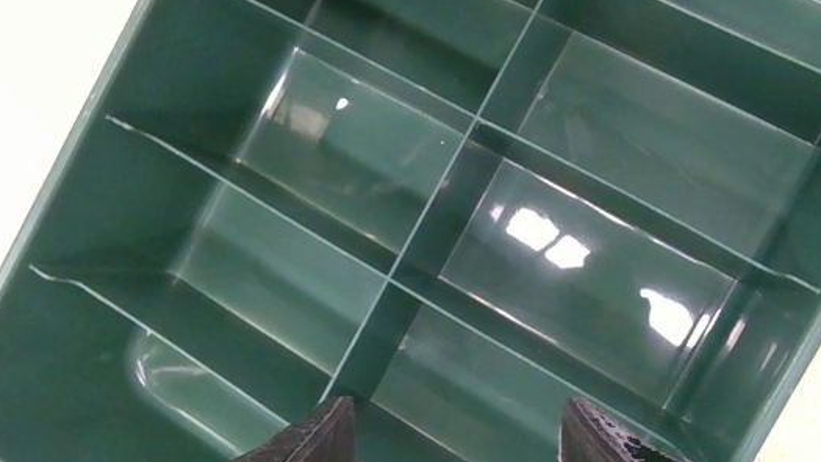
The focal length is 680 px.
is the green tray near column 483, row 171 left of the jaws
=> no
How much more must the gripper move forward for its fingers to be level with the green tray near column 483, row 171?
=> The forward distance from the fingertips along the gripper's pointing direction to the green tray near column 483, row 171 is 5.2 inches.
